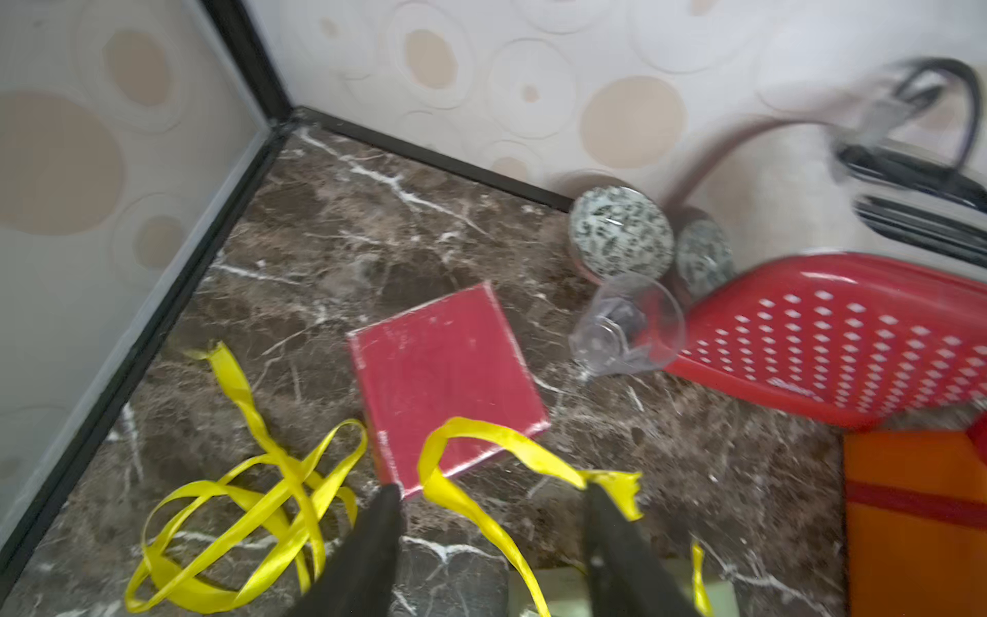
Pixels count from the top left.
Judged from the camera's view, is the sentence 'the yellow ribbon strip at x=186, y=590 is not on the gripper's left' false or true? false
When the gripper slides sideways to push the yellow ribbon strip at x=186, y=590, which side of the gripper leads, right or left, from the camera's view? left
